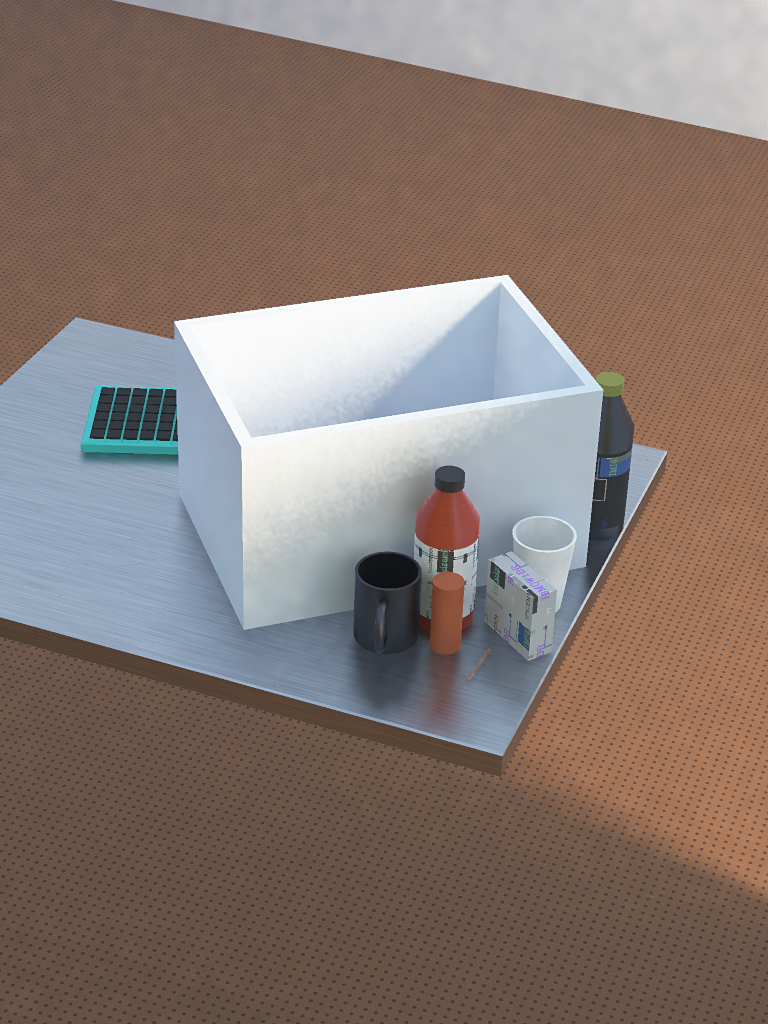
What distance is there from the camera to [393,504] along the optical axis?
2.120 meters

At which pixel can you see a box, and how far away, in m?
(520, 605), 2.094 m

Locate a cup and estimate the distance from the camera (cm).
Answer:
(546, 549), 218.8 cm

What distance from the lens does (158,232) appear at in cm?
440.4

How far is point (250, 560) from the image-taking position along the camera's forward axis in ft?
6.885

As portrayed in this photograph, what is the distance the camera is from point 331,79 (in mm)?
5112

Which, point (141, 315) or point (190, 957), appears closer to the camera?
point (190, 957)

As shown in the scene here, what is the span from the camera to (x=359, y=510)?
6.922ft

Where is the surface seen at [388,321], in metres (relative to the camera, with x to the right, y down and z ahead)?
(0.005, -0.208, 2.297)

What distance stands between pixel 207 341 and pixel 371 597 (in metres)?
0.352

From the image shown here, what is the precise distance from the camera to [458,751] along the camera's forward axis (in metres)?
2.012

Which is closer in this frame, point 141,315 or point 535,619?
point 535,619

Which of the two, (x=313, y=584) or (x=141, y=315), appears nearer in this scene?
(x=313, y=584)

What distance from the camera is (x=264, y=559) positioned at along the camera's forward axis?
2.104 metres

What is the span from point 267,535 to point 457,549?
189 millimetres

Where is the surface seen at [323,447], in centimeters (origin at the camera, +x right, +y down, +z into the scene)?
(-5.9, -6.3, 205.3)

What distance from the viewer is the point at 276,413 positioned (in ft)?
7.590

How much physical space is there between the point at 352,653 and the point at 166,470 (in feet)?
1.293

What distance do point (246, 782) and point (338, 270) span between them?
157.3cm
